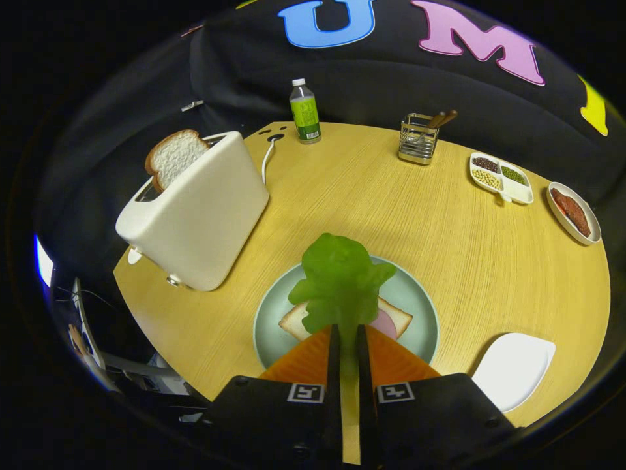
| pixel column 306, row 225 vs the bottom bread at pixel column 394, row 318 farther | pixel column 306, row 225 |
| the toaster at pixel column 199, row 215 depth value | 23.7 cm |
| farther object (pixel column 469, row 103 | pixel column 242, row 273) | pixel column 469, row 103 |
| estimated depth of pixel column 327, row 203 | 37.0 cm |
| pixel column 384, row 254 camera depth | 28.0 cm |
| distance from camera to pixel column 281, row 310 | 24.0 cm |
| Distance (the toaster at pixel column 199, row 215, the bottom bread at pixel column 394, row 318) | 25.9 cm |
